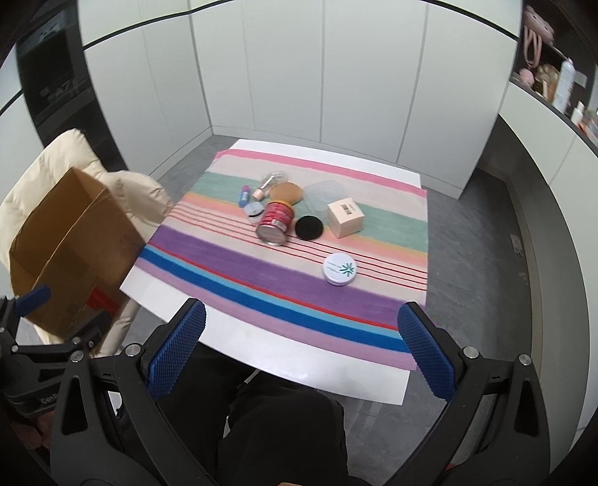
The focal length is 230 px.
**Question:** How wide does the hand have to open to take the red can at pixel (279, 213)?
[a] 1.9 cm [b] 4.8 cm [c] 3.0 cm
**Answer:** b

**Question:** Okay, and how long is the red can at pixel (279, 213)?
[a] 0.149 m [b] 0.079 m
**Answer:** b

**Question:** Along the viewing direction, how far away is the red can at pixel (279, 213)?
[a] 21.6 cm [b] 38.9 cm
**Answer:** b

